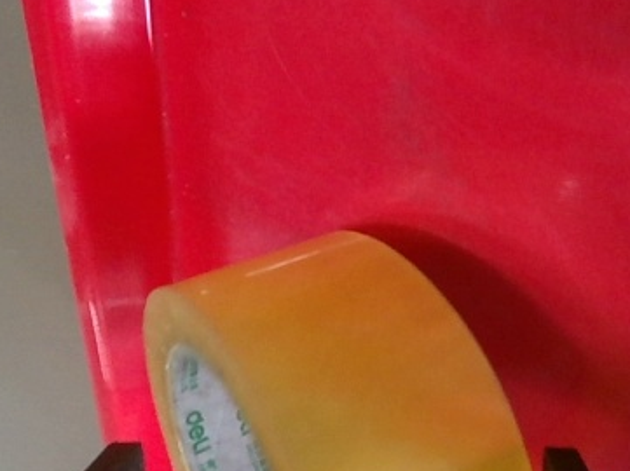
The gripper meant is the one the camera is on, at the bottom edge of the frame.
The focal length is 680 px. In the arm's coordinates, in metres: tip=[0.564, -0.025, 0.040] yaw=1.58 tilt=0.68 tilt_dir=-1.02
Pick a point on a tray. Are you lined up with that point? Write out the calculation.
Tray: pixel (566, 56)
Where the gripper would land if it went straight down: (436, 375)
Gap right in the image ≈ 0.029 m
Gap up in the image ≈ 0.095 m
Image right, in the arm's axes = (cos(yaw), sin(yaw)) = (cos(1.58), sin(1.58)) = (-0.009, 1.000)
Image up, in the arm's axes = (-sin(yaw), cos(yaw)) = (-1.000, -0.009)
Move = gap right * image right + gap up * image up = 0.029 * (-0.009, 1.000) + 0.095 * (-1.000, -0.009) = (-0.095, 0.028) m
Target = tip + move = (0.564, -0.025) + (-0.095, 0.028) = (0.469, 0.003) m
Length of the move = sqrt((-0.095)^2 + 0.028^2) = 0.099 m
Lined up (within 0.02 m)? 0.099 >= 0.02, so no
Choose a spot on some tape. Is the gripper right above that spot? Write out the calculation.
Tape: pixel (355, 442)
Where the gripper would land if it went straight down: (436, 375)
Gap right in the image ≈ 0.019 m (measured parallel to the ground, though from here the point appears left of the landing spot)
Gap up in the image ≈ 0.035 m (measured parallel to the ground, though from here the point appears below the landing spot)
Image right, in the arm's axes = (cos(yaw), sin(yaw)) = (cos(1.58), sin(1.58)) = (-0.009, 1.000)
Image up, in the arm's axes = (-sin(yaw), cos(yaw)) = (-1.000, -0.009)
Move = gap right * image right + gap up * image up = 0.019 * (-0.009, 1.000) + 0.035 * (-1.000, -0.009) = (-0.035, 0.019) m
Target = tip + move = (0.564, -0.025) + (-0.035, 0.019) = (0.529, -0.006) m
Length of the move = sqrt((-0.035)^2 + 0.019^2) = 0.040 m
Lined up (within 0.02 m)? 0.040 >= 0.02, so no
